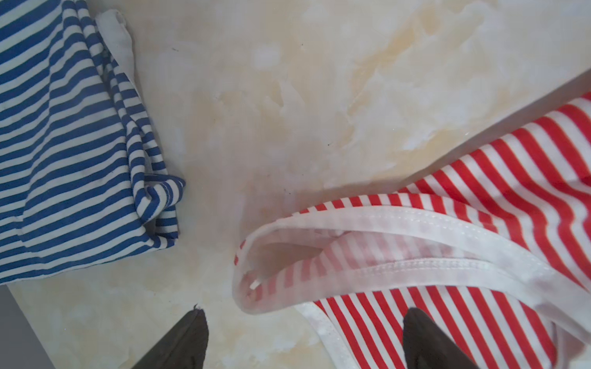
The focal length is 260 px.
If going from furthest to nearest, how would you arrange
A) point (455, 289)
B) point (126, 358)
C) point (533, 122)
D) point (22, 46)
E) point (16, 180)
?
1. point (126, 358)
2. point (16, 180)
3. point (22, 46)
4. point (455, 289)
5. point (533, 122)

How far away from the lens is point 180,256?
18.8 cm

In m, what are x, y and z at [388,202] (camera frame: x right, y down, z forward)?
(0.047, 0.008, 0.131)

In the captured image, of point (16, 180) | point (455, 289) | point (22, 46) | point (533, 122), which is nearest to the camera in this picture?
point (533, 122)

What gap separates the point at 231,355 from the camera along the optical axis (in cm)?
19.0

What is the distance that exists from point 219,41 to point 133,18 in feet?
0.205

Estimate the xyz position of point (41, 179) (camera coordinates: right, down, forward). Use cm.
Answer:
(-16.6, -0.3, 17.3)

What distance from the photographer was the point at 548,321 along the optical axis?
13.2 centimetres

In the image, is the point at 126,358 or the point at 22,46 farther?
the point at 126,358

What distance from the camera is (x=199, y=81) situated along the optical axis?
161 millimetres

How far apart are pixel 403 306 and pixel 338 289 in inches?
1.85

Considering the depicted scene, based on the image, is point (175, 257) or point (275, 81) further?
point (175, 257)

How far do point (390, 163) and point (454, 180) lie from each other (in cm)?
3.1

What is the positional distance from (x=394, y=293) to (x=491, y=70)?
11.8 cm

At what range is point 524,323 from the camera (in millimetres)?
136

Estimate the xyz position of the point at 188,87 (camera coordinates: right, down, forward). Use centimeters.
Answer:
(-6.6, -5.7, 16.4)

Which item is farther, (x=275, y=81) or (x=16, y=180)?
(x=16, y=180)

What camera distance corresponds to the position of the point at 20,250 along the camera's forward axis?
0.659 ft

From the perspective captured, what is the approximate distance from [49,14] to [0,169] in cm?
10.8

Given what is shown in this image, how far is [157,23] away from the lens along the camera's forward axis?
0.162 meters

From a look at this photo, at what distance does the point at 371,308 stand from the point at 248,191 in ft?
0.324

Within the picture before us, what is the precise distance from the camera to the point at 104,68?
0.526ft

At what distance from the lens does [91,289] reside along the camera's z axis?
217 millimetres
